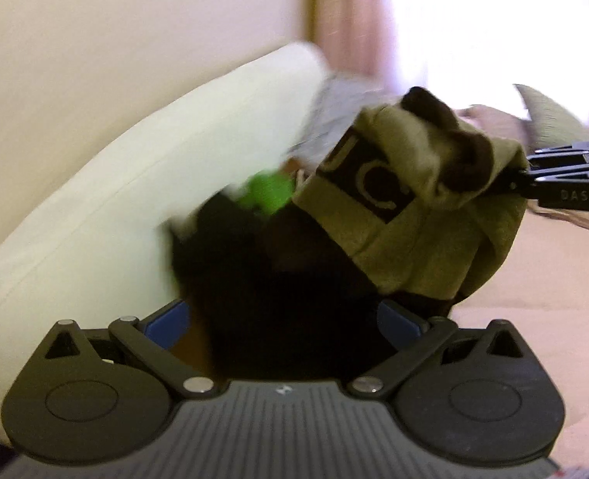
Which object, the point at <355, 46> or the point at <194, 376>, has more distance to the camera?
The point at <355, 46>
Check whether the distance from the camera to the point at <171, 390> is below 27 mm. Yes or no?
No
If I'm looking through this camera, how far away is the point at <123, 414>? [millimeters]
47 mm
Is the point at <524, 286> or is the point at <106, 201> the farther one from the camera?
The point at <524, 286>
